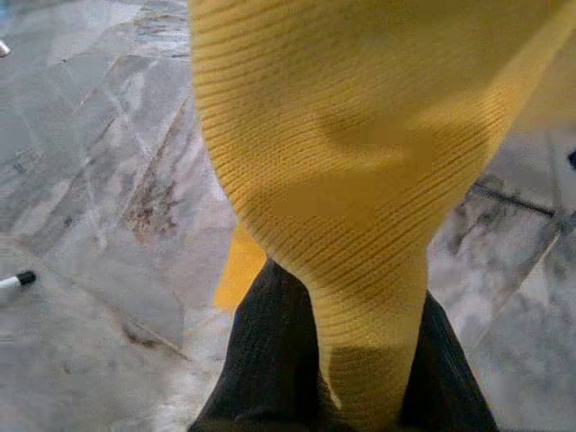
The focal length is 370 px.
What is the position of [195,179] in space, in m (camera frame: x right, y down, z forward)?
(-0.239, -0.084, 0.951)

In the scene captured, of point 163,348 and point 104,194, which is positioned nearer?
point 163,348

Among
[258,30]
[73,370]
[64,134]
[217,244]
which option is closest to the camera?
[258,30]

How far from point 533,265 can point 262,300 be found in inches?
38.54

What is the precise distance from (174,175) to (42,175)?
33.4 cm

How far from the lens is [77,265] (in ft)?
2.646

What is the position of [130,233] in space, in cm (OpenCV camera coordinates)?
(-36.8, 5.1, 85.3)

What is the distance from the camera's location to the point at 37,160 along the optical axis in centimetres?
96.2

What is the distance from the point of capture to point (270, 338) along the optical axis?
2.34 inches

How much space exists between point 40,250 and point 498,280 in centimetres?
104.0

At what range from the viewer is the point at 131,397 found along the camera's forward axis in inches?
26.56

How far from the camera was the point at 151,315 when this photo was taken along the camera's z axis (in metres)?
0.756

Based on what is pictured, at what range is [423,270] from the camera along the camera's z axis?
0.200ft

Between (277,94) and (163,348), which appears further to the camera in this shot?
(163,348)

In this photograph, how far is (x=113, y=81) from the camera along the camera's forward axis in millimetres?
1159

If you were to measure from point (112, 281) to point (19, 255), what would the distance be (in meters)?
0.230

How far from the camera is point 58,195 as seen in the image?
0.903 metres

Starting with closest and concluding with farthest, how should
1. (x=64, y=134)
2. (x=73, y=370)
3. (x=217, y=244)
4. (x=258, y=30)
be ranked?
(x=258, y=30), (x=73, y=370), (x=217, y=244), (x=64, y=134)

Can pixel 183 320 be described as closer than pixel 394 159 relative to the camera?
No

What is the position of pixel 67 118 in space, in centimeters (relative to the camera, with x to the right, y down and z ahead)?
(-64.0, -27.2, 105.5)

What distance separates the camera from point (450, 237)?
0.882 meters

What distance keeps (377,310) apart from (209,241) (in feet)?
2.703

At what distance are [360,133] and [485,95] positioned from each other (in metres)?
0.025
